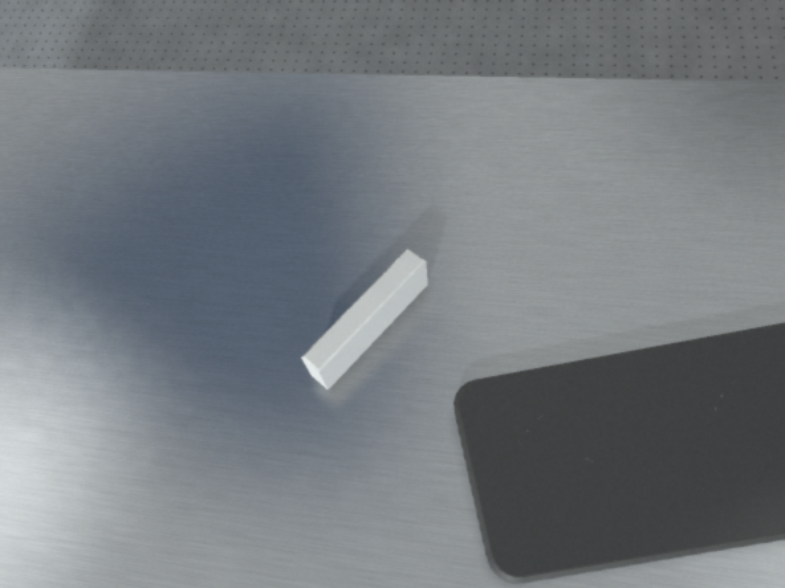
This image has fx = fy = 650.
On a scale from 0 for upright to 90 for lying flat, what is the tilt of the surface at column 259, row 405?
90 degrees

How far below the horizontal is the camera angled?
62 degrees

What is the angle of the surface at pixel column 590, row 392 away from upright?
90 degrees

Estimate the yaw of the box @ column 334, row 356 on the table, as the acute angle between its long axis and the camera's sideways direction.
48 degrees

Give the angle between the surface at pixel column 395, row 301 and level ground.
89 degrees

